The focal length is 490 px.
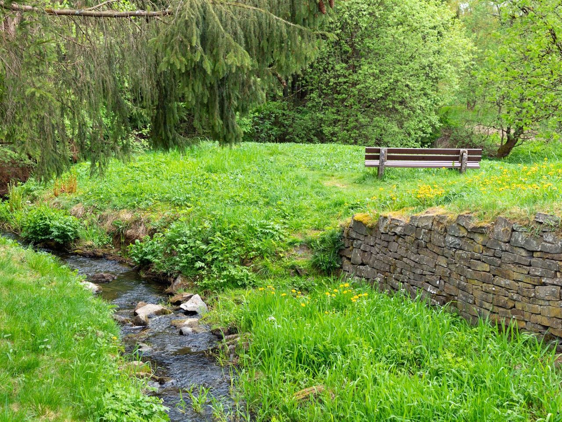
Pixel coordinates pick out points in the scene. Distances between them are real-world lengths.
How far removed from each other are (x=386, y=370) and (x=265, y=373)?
1.40 meters

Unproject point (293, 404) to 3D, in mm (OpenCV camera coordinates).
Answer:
(133, 1992, 5035)

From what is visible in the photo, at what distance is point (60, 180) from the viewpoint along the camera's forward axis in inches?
495

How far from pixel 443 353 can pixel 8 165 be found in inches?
548

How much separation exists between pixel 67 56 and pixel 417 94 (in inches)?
751

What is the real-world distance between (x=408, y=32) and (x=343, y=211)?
15361mm

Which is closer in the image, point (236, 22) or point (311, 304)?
point (236, 22)

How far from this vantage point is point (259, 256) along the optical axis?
9242 mm

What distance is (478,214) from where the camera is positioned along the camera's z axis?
621cm

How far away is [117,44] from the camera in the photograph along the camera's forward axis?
5.42 meters

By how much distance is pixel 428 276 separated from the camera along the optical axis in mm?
6863

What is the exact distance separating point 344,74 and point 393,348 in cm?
1924

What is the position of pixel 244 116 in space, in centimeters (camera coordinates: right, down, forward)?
(-44, -113, 586)

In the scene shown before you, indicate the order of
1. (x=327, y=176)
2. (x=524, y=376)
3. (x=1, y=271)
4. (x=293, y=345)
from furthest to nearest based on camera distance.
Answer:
1. (x=327, y=176)
2. (x=1, y=271)
3. (x=293, y=345)
4. (x=524, y=376)

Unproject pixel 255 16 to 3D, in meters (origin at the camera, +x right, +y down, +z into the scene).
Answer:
(-0.27, -2.05, 5.14)

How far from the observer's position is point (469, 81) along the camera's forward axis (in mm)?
25828

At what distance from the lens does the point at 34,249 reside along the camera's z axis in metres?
11.0

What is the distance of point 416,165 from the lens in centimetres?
1157

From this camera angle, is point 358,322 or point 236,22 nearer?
point 236,22

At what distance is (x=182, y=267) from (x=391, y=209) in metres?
4.18

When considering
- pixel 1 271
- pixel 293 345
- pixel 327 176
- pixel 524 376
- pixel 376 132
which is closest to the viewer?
pixel 524 376

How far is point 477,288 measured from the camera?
609 centimetres

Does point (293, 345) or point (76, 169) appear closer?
point (293, 345)
